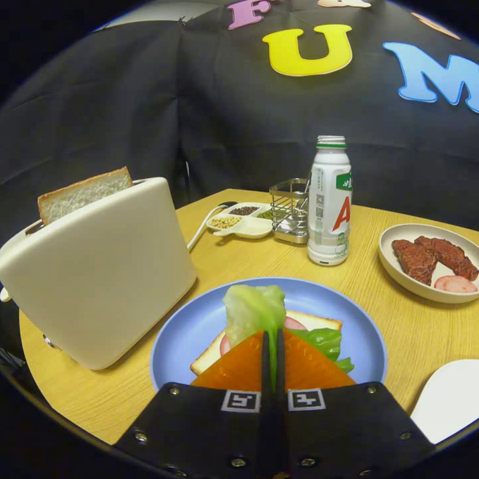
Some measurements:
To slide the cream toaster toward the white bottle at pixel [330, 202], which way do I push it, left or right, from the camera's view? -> right
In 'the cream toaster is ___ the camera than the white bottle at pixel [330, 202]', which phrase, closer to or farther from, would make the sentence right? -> closer to
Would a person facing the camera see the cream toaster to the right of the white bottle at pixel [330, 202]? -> yes
